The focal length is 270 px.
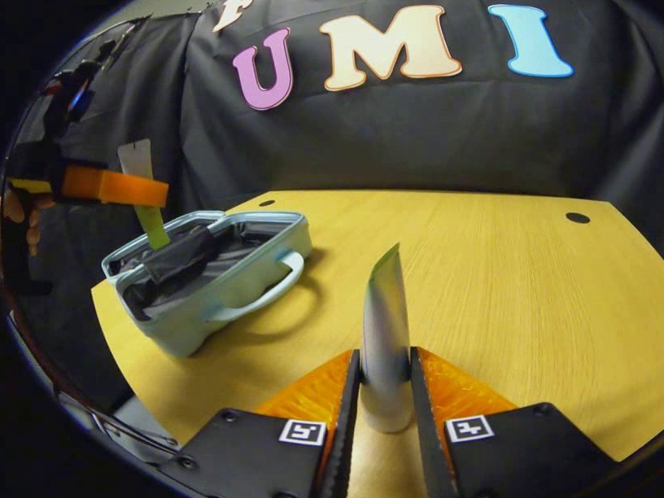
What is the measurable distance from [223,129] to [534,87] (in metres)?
1.032

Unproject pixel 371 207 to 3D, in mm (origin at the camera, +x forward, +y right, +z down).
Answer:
(613, 93, -114)

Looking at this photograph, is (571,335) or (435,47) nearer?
(571,335)

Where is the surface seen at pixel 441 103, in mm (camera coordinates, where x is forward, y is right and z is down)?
(506, 252, -410)

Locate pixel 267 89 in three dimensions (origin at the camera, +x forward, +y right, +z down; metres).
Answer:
(0.678, -0.240, -0.570)

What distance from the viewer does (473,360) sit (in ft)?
0.659

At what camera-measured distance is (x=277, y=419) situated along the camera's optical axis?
0.237 ft

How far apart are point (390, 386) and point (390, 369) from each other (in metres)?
0.012

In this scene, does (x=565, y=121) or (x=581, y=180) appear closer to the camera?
(x=565, y=121)

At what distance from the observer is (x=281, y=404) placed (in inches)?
3.51

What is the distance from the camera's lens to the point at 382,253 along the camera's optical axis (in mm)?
418

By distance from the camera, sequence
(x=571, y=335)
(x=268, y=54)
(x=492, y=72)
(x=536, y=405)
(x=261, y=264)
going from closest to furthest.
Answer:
(x=536, y=405), (x=571, y=335), (x=261, y=264), (x=492, y=72), (x=268, y=54)

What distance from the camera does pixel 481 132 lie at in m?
0.497

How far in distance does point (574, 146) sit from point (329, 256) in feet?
2.167

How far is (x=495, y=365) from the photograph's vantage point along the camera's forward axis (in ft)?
0.609

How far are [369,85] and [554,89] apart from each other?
488 mm

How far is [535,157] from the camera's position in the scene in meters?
0.456

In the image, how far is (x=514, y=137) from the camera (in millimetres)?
459

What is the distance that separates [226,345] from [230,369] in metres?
0.045

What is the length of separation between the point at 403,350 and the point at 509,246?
341 mm

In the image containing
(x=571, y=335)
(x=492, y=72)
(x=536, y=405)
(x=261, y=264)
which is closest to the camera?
(x=536, y=405)

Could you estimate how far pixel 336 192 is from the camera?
30.74 inches

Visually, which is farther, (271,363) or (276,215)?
(276,215)
